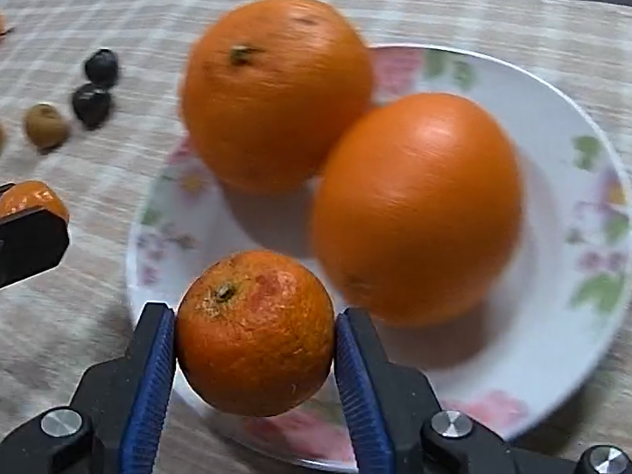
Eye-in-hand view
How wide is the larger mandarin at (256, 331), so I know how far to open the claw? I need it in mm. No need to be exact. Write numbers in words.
Thirty-four millimetres.
